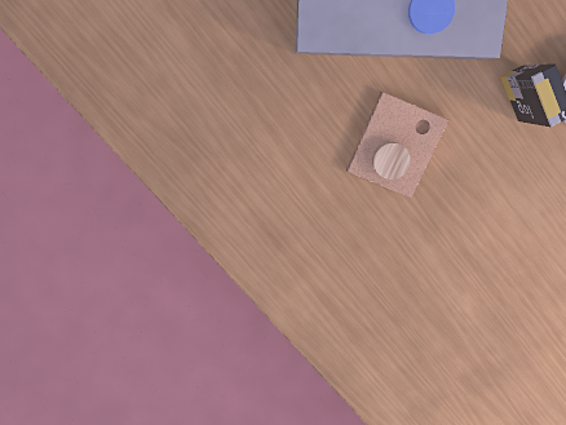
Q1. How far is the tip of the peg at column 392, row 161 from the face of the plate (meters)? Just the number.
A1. 0.008

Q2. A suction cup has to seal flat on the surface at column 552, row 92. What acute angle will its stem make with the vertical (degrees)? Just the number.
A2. 0

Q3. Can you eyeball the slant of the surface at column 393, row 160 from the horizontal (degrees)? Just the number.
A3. 0

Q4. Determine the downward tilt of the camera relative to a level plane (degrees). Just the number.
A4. 76

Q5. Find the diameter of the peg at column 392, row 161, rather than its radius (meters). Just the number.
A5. 0.028

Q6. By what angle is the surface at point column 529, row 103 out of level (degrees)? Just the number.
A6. 90

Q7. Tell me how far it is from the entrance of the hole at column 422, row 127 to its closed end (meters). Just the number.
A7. 0.005

